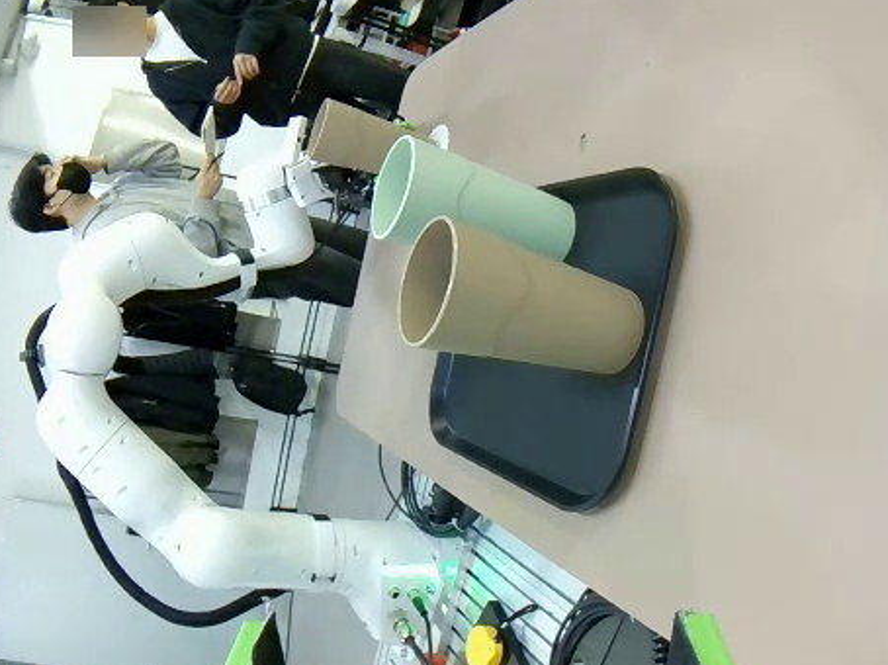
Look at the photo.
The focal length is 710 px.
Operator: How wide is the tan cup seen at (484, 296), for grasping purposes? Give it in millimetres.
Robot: 71mm.
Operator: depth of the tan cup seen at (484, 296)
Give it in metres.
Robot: 0.423m.
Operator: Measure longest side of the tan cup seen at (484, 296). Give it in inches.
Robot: 6.7in.
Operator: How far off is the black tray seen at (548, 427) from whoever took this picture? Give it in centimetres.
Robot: 58.6cm.
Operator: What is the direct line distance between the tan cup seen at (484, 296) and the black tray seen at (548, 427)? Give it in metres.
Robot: 0.189m.
